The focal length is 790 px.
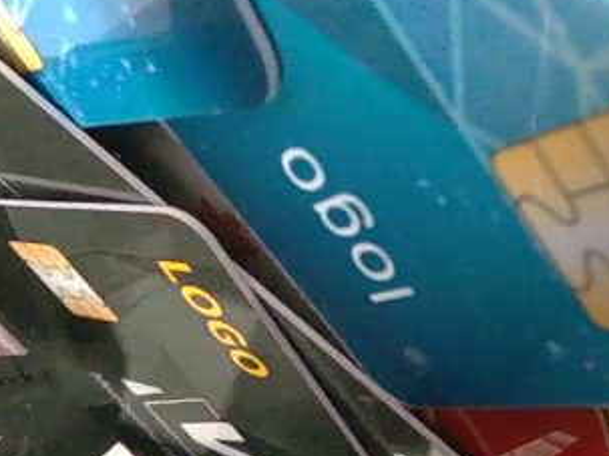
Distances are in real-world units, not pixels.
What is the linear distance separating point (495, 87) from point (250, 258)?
0.102 ft

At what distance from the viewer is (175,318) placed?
0.078 m

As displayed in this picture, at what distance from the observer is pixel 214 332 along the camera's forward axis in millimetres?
76

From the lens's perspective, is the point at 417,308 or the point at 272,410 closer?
the point at 417,308

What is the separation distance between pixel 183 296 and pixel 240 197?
0.020 m

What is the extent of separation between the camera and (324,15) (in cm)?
4.2

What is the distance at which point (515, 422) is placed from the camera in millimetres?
61

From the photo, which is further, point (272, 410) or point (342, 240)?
point (272, 410)

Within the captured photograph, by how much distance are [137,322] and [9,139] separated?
0.077 feet

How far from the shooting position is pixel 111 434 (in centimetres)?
12.5

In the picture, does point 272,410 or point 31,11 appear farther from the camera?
point 272,410

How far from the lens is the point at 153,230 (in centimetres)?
6.6

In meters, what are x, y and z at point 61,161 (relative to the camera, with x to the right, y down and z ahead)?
(-0.020, -0.005, 0.068)

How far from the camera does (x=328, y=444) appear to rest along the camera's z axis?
80 millimetres

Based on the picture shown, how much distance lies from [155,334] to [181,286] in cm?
1.5

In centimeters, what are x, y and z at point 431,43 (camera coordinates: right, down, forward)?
(0.6, -0.9, 3.9)

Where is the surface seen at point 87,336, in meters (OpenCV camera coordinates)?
(-0.026, 0.013, 0.097)

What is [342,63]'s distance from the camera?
4.3 centimetres

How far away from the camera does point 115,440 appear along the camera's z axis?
0.414 feet
